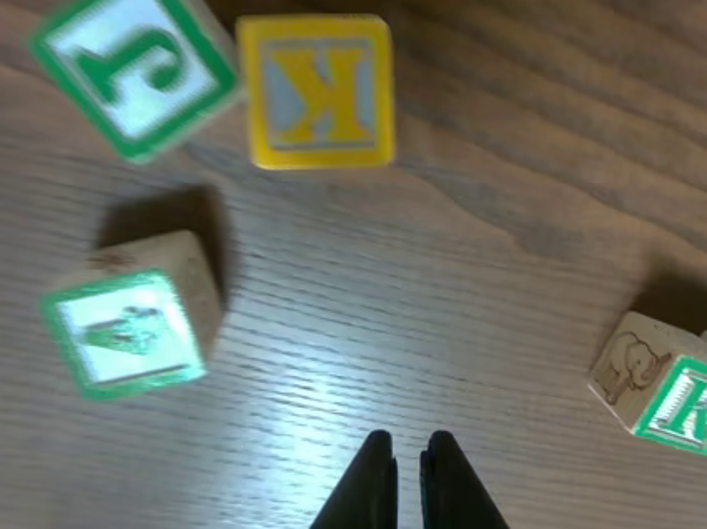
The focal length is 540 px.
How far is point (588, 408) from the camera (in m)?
0.19
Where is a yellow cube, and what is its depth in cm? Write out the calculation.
Location: (318, 59)
Opposite edges: (314, 16), (319, 167)
Size in pixels = √((319 − 314)² + (167 − 16)²) = 151 px
Real size ≈ 3.0 cm
Distance from the camera = focal length × real size ÷ size in pixels = 540 × 3.0 ÷ 151 = 10.7 cm
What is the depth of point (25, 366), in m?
0.16
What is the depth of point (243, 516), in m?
0.19
